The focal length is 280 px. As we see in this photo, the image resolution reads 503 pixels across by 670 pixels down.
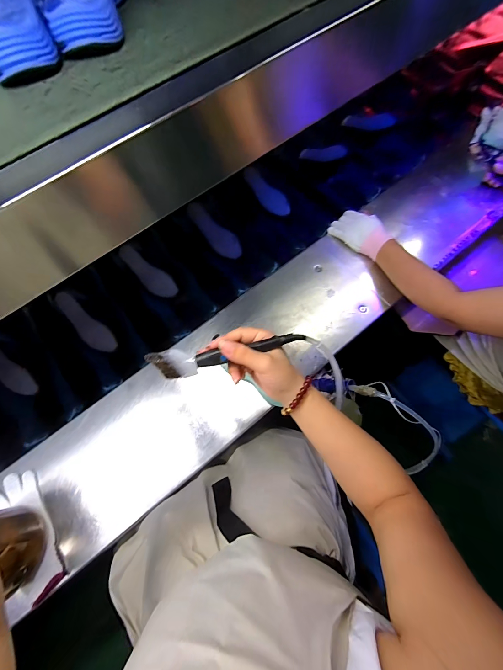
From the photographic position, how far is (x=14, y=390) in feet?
1.975

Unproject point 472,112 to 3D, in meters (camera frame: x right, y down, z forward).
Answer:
(0.687, -0.692, 0.884)

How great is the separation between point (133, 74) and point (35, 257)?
42.6 cm

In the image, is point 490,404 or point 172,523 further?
point 490,404

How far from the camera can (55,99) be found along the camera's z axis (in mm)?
289

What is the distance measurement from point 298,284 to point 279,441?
1.147 feet

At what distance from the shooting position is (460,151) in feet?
2.559

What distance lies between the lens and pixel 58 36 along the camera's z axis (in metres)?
0.295

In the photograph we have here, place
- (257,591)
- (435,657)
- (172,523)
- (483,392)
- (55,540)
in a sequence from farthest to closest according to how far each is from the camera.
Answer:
(483,392) > (55,540) > (172,523) > (257,591) > (435,657)

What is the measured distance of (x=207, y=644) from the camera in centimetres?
19.5

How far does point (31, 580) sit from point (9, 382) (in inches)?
14.36

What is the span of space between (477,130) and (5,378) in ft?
4.392

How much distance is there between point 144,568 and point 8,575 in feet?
0.694

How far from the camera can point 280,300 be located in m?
0.650

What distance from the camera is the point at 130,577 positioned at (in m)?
0.466

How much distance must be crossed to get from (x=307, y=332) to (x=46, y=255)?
566mm

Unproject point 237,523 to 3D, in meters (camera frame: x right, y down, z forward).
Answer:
(-0.020, 0.266, 0.400)

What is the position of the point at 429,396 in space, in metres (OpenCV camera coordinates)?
(0.631, 0.218, 1.007)

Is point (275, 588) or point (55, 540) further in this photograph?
point (55, 540)

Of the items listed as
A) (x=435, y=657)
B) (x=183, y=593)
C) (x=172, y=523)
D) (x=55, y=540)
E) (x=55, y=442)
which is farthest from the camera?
(x=55, y=442)

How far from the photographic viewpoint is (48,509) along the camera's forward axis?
0.510 m

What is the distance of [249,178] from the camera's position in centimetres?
75.4

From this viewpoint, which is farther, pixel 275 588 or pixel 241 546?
pixel 241 546
